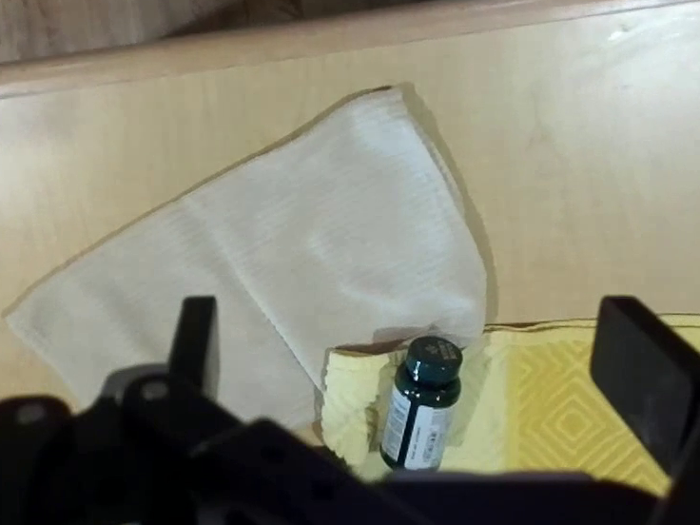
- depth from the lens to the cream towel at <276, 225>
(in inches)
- 20.9 inches
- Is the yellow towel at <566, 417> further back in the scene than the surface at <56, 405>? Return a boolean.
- True
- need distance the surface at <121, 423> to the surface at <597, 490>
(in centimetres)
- 7.1 centimetres
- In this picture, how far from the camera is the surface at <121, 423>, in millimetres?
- 109 millimetres
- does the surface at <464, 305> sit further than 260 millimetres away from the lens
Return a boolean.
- True
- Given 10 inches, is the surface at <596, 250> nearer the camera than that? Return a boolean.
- False
